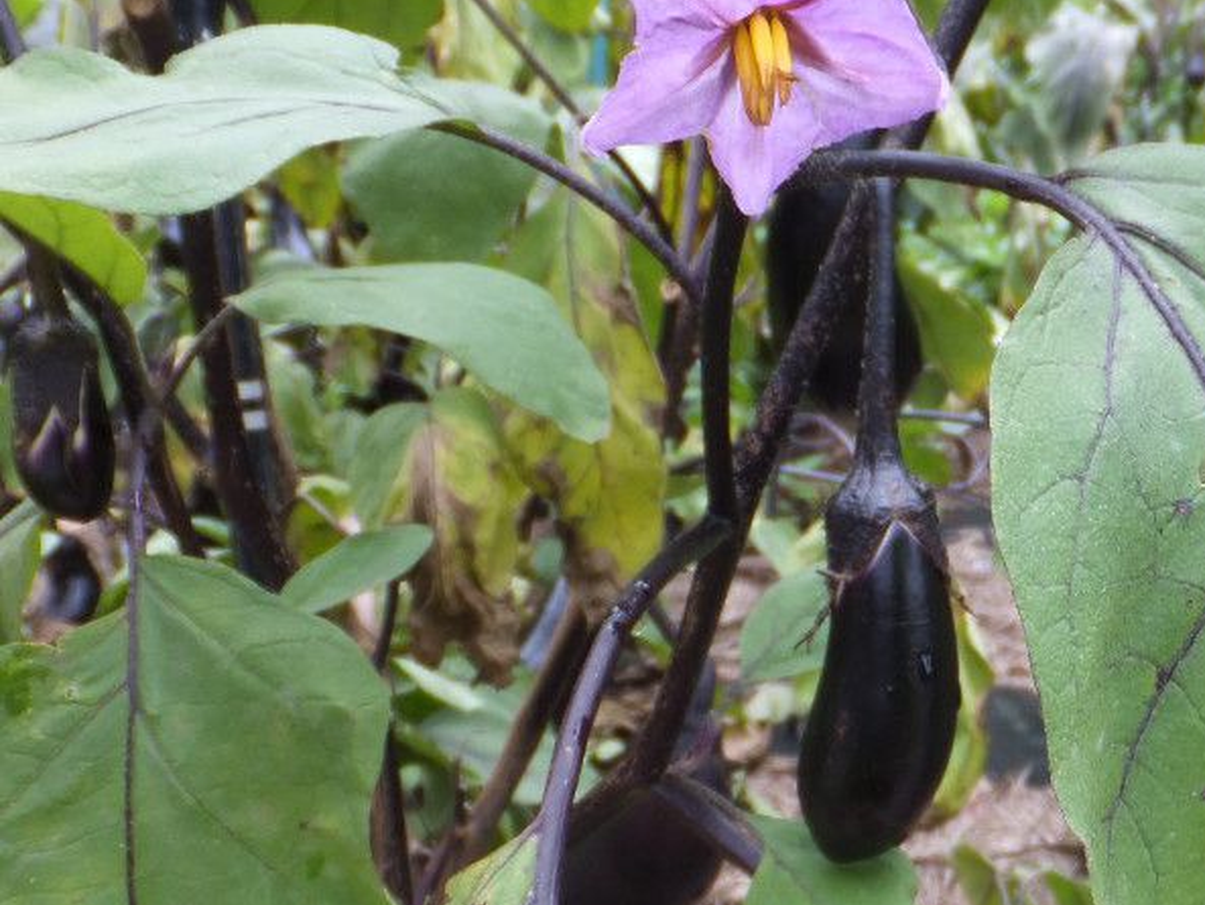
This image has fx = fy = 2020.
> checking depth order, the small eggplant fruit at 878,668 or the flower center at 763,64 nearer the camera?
The flower center
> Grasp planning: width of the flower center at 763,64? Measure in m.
0.008 m
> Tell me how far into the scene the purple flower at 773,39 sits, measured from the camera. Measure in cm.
29.3 cm
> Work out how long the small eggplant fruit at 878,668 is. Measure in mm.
68 mm
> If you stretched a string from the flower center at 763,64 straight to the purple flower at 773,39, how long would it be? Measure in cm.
0.6 cm
